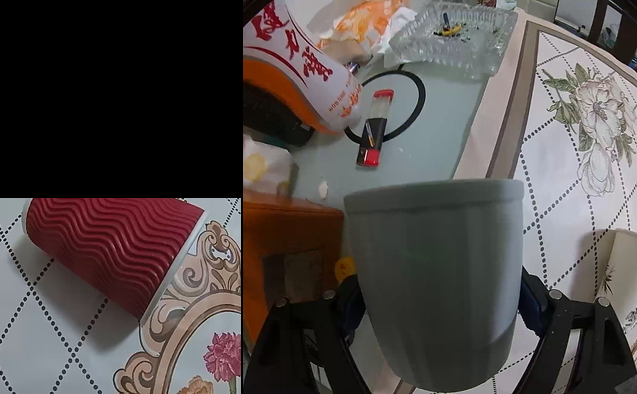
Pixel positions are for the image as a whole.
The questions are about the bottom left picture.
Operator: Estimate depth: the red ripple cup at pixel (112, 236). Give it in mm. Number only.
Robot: 120
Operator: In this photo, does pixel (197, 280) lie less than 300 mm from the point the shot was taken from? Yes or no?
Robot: yes
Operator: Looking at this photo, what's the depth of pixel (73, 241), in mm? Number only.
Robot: 131
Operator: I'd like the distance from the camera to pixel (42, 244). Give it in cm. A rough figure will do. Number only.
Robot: 15
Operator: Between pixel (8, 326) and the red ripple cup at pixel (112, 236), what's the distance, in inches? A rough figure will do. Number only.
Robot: 4
